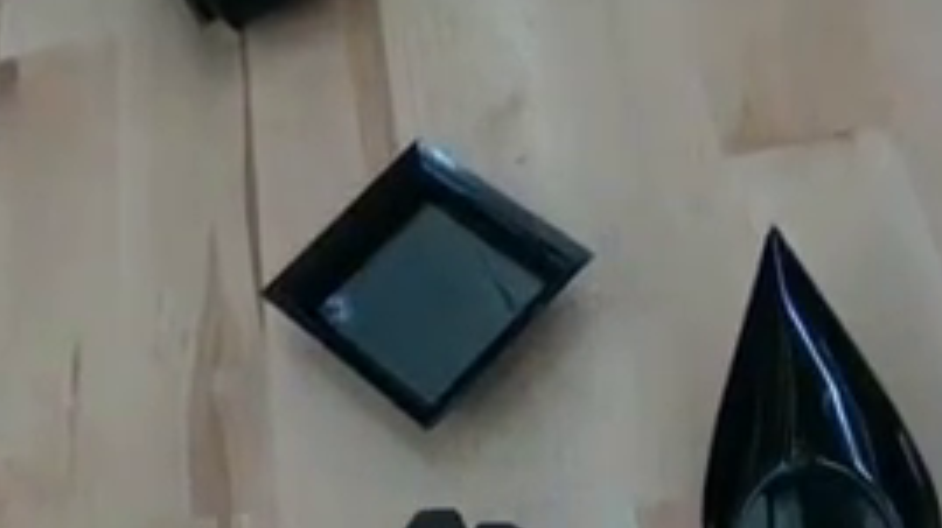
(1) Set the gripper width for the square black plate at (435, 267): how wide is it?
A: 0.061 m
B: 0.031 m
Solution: A
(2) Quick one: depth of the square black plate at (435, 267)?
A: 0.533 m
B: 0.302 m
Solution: B
